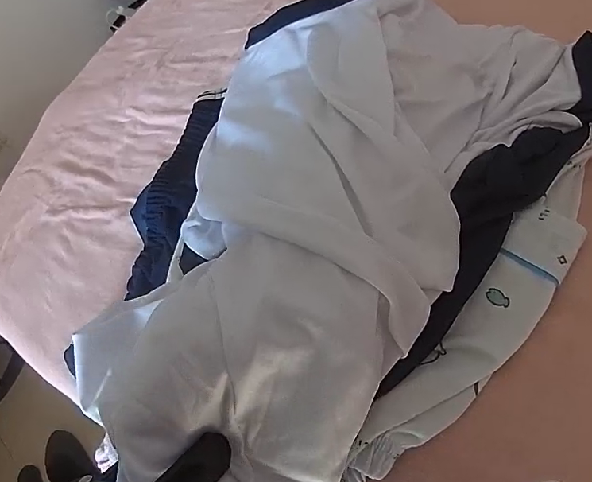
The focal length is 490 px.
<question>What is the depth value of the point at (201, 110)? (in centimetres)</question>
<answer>38.1 centimetres</answer>
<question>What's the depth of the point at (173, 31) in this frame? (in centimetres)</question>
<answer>62.9 centimetres</answer>
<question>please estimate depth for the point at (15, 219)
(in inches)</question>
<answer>22.4 inches</answer>
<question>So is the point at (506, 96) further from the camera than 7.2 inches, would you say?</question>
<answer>Yes</answer>
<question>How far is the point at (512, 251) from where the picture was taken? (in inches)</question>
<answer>9.0 inches</answer>
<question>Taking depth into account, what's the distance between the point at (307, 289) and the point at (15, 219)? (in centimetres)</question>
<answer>53.4 centimetres</answer>
